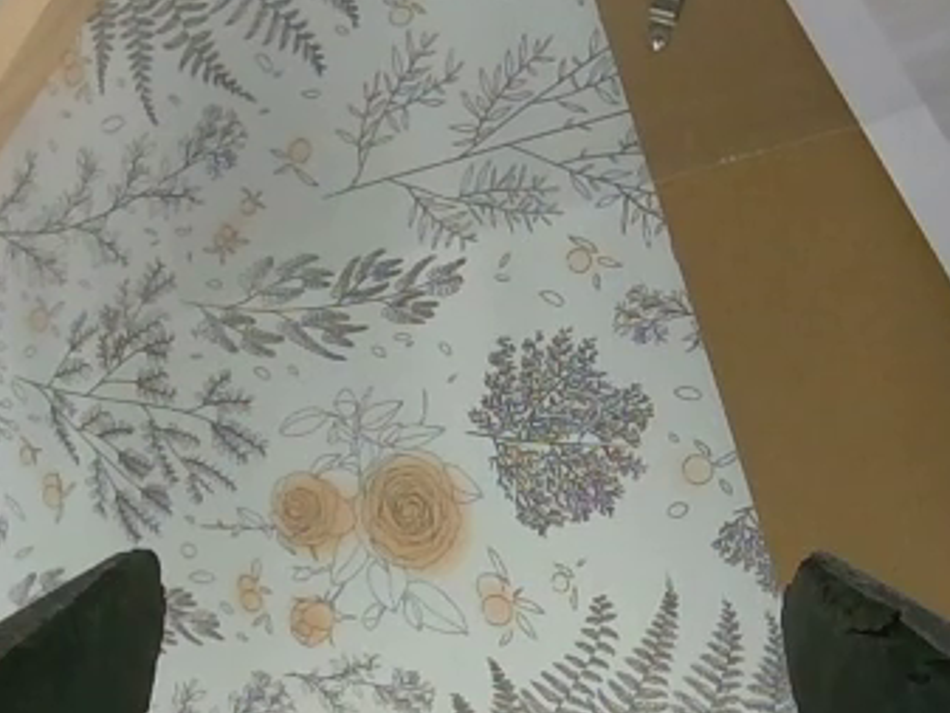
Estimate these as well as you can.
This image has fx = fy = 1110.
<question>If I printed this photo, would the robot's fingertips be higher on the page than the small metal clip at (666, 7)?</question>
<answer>no</answer>
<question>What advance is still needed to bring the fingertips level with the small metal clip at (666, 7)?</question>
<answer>approximately 8.5 in</answer>
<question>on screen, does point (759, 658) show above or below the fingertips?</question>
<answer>below</answer>
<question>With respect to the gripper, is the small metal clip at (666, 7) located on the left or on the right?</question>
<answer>right</answer>
